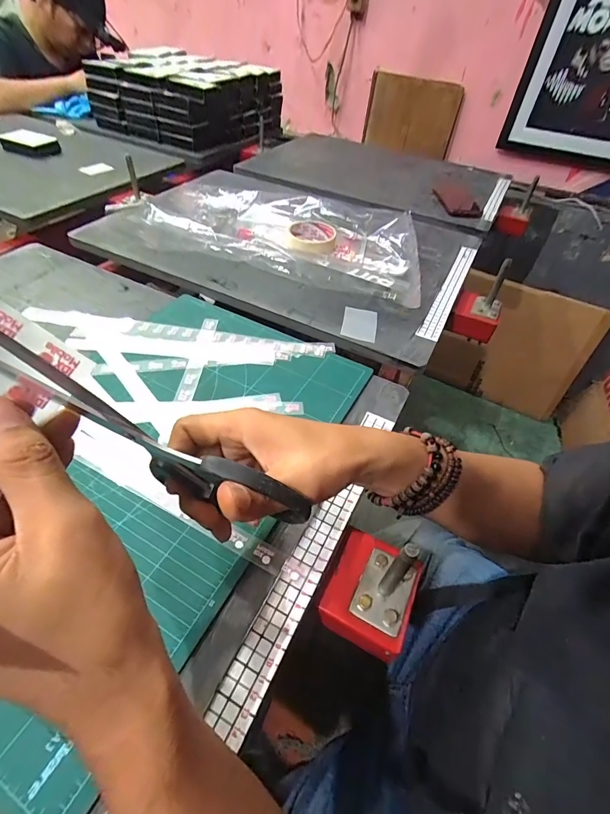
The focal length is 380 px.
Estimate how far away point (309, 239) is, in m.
0.657
